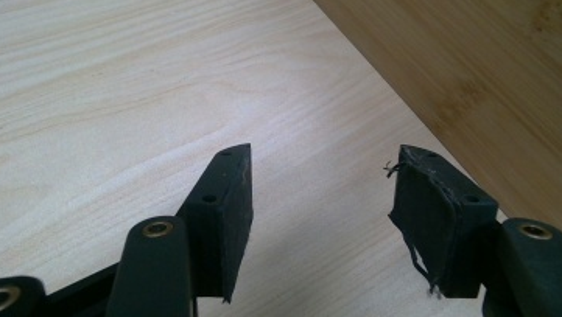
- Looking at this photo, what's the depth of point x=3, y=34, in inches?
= 7
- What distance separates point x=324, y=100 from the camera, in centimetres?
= 16
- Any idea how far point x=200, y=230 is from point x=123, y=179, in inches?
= 3
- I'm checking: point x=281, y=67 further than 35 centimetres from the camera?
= no
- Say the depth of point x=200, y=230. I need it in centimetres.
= 7
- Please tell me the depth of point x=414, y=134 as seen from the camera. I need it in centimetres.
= 15
